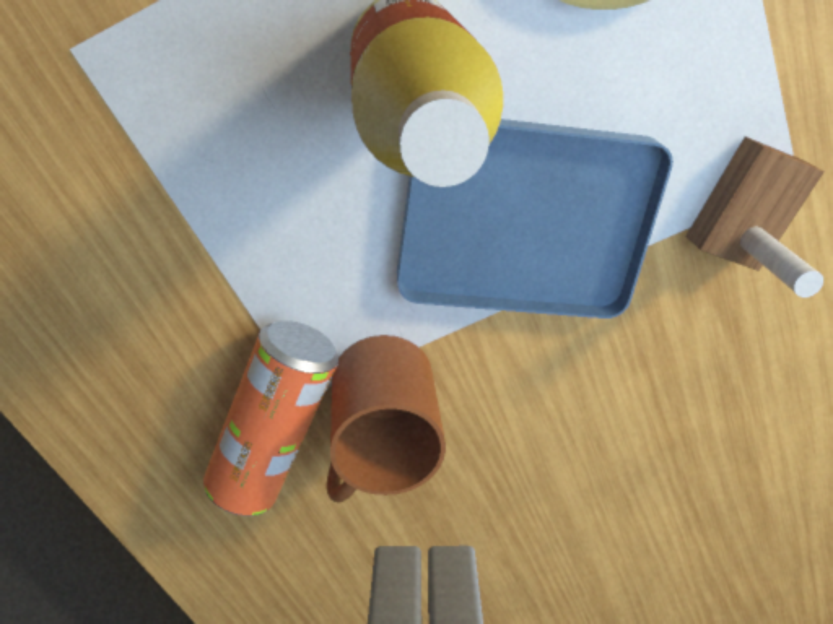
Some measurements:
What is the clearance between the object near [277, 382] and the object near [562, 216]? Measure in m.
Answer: 0.056
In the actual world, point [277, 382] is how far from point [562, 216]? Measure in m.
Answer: 0.207
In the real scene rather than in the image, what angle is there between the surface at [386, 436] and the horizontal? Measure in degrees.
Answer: 90
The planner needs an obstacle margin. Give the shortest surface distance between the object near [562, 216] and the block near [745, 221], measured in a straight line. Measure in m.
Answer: 0.031
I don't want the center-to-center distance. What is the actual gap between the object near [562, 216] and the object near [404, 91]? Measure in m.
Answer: 0.007
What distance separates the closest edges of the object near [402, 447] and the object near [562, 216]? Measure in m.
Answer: 0.036
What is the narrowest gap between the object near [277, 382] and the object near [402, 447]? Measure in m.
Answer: 0.005
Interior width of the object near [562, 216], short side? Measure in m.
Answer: 0.116
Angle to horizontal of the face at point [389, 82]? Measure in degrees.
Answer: 64
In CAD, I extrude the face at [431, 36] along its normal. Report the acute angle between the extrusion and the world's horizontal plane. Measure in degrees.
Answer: 26
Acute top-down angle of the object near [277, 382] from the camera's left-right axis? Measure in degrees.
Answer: 66
